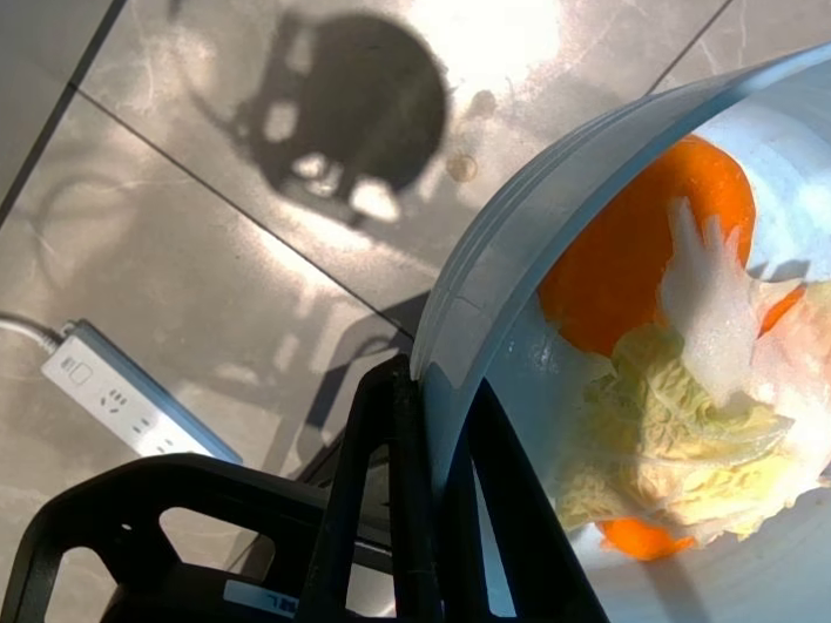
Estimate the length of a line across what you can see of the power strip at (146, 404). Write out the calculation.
Physical size ≈ 6.4 cm
Edge pixels: (120, 437), (162, 387)
Size in the image = √((162 - 120)² + (437 - 387)²) = 65 px
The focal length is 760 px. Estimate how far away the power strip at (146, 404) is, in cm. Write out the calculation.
Distance from the camera = focal length · physical size / size in the image = 760 · 6.4 / 65 = 74.8 cm
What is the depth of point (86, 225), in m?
0.674
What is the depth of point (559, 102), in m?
0.609
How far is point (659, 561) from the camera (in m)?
0.212
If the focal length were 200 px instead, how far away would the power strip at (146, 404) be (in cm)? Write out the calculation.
Distance from the camera = focal length · physical size / size in the image = 200 · 6.4 / 65 = 19.7 cm
